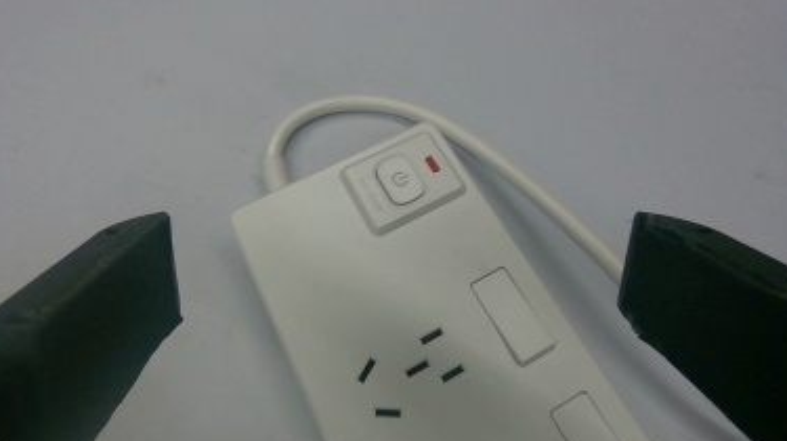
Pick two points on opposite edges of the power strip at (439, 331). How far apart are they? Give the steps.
Physical span ~ 8.4 cm
Edge pixels: (306, 394), (541, 284)
Span in the image = sqrt((541 - 306)**2 + (394 - 284)**2) = 259 px
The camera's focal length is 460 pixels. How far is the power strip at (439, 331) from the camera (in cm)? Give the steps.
Distance from the camera = focal length * physical span / span in the image = 460 * 8.4 / 259 = 14.9 cm
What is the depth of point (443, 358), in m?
0.142
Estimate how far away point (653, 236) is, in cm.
8.1
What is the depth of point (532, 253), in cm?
18.0
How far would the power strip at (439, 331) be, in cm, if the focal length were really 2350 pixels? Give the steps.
Distance from the camera = focal length * physical span / span in the image = 2350 * 8.4 / 259 = 76.2 cm
